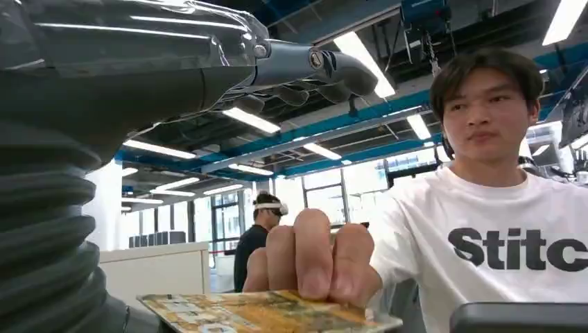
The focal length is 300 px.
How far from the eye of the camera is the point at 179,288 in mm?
498

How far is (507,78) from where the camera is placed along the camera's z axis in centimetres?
49.5
